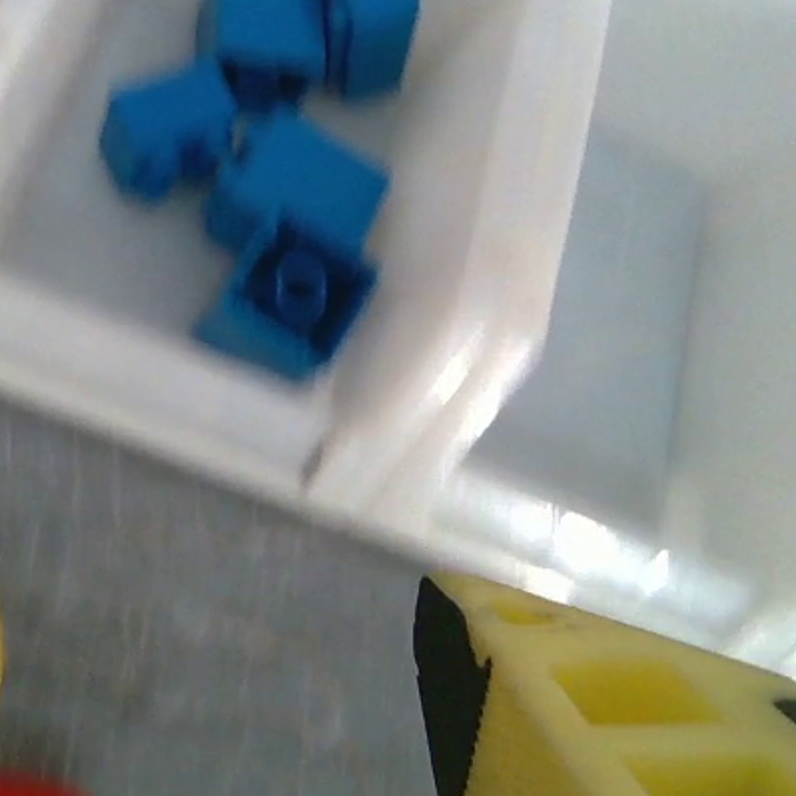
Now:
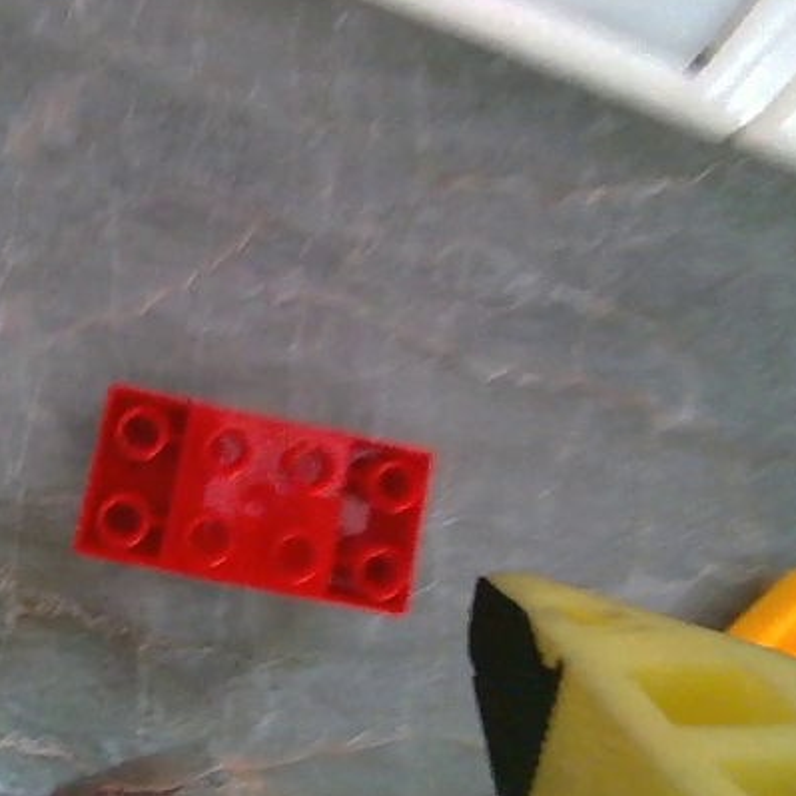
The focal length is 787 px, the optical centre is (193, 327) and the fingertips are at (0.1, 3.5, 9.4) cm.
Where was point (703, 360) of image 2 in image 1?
[348, 687]
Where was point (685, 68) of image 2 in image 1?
[297, 479]
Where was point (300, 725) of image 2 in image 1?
out of view
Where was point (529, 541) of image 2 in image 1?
out of view
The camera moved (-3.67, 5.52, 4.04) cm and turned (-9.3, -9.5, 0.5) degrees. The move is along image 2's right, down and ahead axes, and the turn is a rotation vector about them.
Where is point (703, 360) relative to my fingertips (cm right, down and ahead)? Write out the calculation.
Match in image 1: (348, 687)
Lens distortion: small
Without the rotation = (348, 687) rotated by (9.3, 9.5, -0.5) degrees = (479, 553)
Shift in x = 479 - 703 = -224 px
Pixels from centre = 479 - 193 = 286 px
Depth = (focal length · move right - pixels from centre · move ahead) / shift = (787 · (-3.67) - 286 · 4.04) / (-224) = (-2888.29 - 1155.44) / (-224) = -4043.73 / (-224) = 18.1 cm
Right of the camera ≈ 11.9 cm
Down from the camera ≈ 0.8 cm
From the fingertips = (right, down, depth) - fingertips = (11.9, 0.8, 18.1) - (0.1, 3.5, 9.4) = (11.8, -2.7, 8.7) cm
Between the fingers? no
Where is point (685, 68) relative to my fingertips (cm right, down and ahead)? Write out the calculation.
Match in image 1: (297, 479)
Lens distortion: small
Without the rotation = (297, 479) rotated by (9.3, 9.5, -0.5) degrees = (432, 351)
Shift in y = 351 - 68 = 283 px
Pixels from centre = 351 - 327 = 24 px
Depth = (focal length · move down - pixels from centre · move ahead) / shift = (787 · 5.52 - 24 · 4.04) / 283 = (4344.24 - 96.96) / 283 = 4247.28 / 283 = 15.0 cm
Right of the camera = (x - centre x) · depth / focal length = (685 - 193) · 15.0 / 787 = 9.4 cm
Down from the camera = (y - centre y) · depth / focal length = (68 - 327) · 15.0 / 787 = -4.9 cm
From the fingertips = (right, down, depth) - fingertips = (9.4, -4.9, 15.0) - (0.1, 3.5, 9.4) = (9.3, -8.4, 5.6) cm
Between the fingers? no
